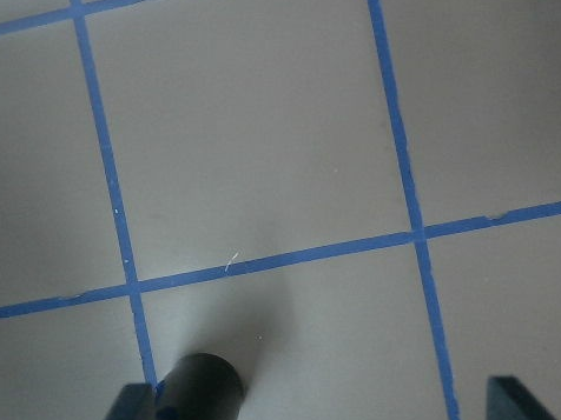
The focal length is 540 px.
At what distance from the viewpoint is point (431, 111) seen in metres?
0.433

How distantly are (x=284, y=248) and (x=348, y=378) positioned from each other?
0.118m

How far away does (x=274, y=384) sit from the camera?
1.499 ft

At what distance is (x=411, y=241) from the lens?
44.0 centimetres

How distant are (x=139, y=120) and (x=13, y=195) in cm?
12.8

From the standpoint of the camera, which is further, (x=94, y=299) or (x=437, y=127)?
(x=94, y=299)

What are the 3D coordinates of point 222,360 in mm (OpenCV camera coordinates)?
(-48, 124, 454)

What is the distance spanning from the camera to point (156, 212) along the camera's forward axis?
457mm

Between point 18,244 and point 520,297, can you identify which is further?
point 18,244

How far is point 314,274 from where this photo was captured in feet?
1.472

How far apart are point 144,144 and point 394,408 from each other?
0.983 ft

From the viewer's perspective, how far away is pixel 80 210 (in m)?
0.462

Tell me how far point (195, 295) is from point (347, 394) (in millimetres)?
149

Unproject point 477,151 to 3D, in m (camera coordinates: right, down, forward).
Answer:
(0.157, -0.047, 0.432)

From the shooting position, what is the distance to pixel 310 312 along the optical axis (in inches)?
17.74

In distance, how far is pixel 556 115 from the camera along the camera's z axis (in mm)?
425

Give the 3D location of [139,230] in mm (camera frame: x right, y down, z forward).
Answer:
(-118, 17, 459)

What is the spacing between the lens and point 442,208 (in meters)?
0.437

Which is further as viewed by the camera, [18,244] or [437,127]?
[18,244]

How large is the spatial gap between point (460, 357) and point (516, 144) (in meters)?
0.176

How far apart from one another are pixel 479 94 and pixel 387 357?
8.81 inches
